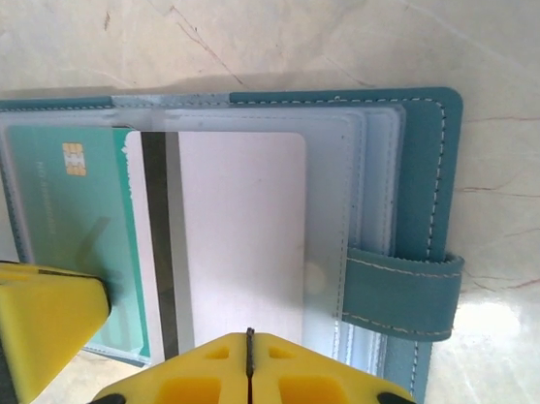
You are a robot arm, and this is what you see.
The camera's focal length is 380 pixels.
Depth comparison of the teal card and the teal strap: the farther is the teal card.
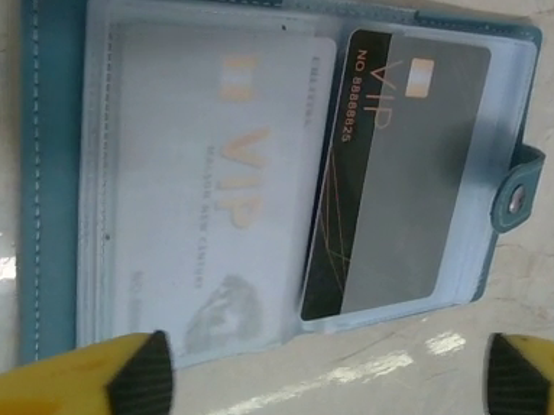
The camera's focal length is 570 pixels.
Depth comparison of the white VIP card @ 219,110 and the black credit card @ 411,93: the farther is the black credit card.
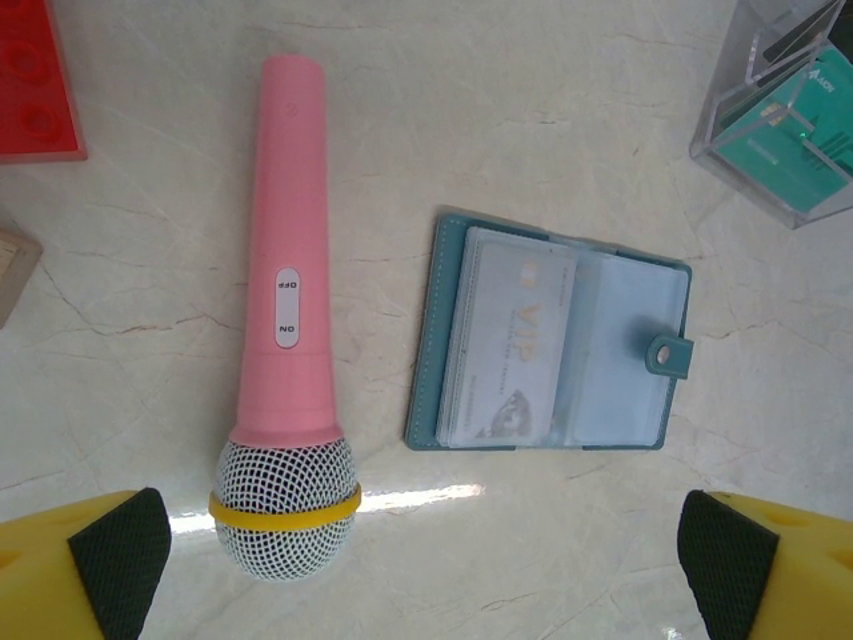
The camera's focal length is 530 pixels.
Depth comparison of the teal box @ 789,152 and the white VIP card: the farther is the teal box.
